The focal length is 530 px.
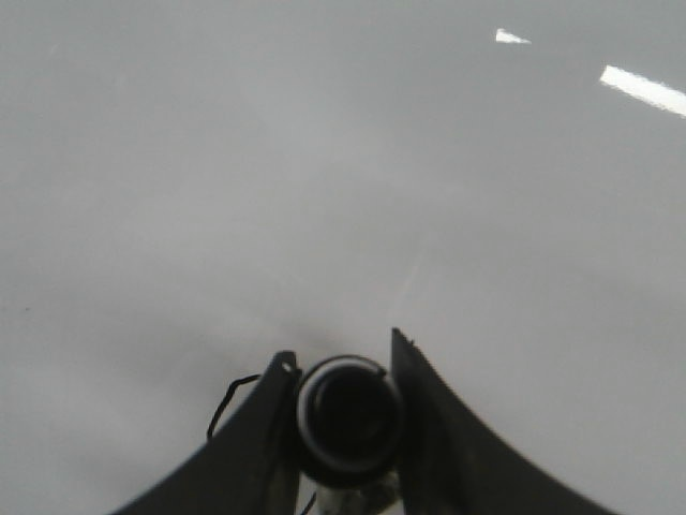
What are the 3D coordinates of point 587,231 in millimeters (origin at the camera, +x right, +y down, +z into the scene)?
(85, -5, 181)

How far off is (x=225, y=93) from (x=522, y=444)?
17.4cm

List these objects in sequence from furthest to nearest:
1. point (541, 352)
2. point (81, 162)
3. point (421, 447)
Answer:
point (81, 162)
point (541, 352)
point (421, 447)

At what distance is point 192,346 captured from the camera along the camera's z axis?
0.22m

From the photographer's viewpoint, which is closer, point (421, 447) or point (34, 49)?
point (421, 447)

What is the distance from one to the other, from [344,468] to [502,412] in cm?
14.2

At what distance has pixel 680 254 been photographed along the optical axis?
0.576 feet

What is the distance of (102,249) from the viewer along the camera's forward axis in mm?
223

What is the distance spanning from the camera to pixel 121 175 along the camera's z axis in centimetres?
21.5

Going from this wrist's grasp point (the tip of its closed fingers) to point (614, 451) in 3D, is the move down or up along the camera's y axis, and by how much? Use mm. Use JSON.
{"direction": "down", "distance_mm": 44}

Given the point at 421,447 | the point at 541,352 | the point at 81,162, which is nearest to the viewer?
the point at 421,447

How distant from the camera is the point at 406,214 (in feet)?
0.63

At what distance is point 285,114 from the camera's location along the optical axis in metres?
0.19

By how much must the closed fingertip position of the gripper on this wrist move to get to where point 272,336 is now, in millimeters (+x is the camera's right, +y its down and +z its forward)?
(-30, 5, 98)

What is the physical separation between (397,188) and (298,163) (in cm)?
3.8

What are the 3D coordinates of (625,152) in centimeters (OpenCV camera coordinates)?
(9.4, -3.0, 17.6)

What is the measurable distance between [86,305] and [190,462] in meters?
0.18

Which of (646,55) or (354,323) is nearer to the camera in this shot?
(646,55)

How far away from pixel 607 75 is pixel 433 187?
2.59 inches

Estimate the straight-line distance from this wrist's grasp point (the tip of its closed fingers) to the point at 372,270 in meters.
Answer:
0.09

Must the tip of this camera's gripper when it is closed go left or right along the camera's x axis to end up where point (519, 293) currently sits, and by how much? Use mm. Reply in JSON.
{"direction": "right", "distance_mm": 62}

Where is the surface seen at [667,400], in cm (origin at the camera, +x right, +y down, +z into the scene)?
(11.5, 5.4, 18.7)

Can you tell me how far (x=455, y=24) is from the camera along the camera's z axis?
180 mm

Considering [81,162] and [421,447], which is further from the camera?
[81,162]

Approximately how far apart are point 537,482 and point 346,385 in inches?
1.46

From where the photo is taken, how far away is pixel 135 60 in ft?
0.67

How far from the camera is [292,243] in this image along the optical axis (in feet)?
0.67
